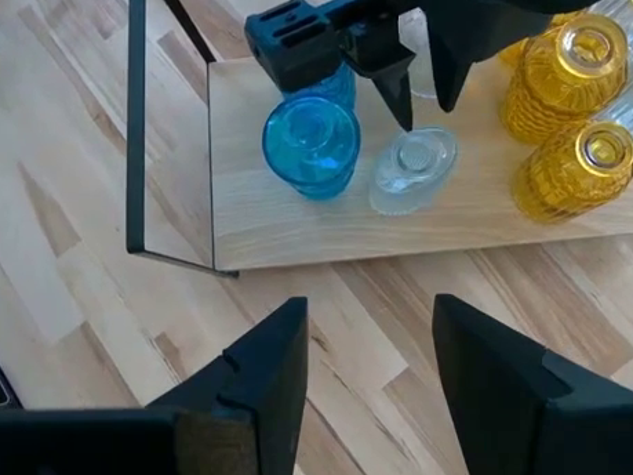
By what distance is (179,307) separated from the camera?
43.4 cm

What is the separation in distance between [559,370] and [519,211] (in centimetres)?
33.3

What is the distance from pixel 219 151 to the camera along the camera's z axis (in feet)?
1.337

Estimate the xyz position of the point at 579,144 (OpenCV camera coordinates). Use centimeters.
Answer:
(16.8, -5.9, 28.0)

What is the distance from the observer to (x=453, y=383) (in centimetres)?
9.1

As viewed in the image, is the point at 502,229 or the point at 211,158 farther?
the point at 211,158

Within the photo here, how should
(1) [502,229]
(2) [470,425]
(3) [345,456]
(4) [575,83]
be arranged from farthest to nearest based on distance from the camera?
(3) [345,456] > (1) [502,229] > (4) [575,83] > (2) [470,425]

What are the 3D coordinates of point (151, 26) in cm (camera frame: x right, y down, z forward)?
(-17.9, -22.8, 49.0)

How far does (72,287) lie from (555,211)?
17.39 inches

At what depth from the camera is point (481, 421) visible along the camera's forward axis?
7.8 centimetres

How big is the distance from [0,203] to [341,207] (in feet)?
1.183

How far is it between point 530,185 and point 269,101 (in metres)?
0.234

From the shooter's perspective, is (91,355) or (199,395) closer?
(199,395)

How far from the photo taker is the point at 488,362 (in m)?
0.074

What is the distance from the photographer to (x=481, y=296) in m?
0.404

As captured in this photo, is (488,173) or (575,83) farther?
(488,173)

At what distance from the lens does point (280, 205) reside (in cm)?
39.3

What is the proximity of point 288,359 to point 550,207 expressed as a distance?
30.9 cm

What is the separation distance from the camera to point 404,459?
1.273 ft

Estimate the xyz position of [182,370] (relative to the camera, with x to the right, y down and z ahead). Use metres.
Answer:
(-0.125, 0.125, 0.423)

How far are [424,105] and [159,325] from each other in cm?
31.9

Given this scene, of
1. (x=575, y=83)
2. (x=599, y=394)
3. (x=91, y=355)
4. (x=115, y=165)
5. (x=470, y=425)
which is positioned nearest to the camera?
(x=599, y=394)

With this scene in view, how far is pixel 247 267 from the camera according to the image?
38.7 cm
